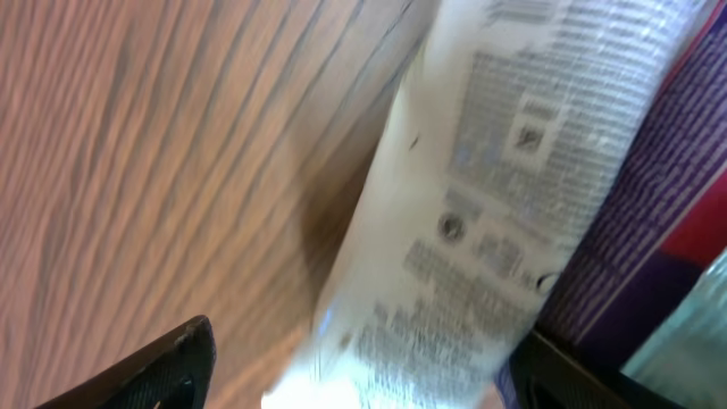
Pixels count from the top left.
**Compared with the jaws, is the packet at 531,81 on the left or the right? Reply in plain English.**
With the gripper as reference, the packet at 531,81 sits to the right.

**Vertically, in the gripper's view, how far is the packet at 531,81 from the jaws' center line? Use centimeters. Reply in plain English.**
In the wrist camera image, the vertical offset of the packet at 531,81 from the gripper's pointing line is 6.2cm up.

**How far must I push the gripper forward so the fingertips line up with the packet at 531,81? Use centimeters. Reply in plain English.**
Only counting the approach direction, the packet at 531,81 is forward of the fingertip plane by 1.3cm.

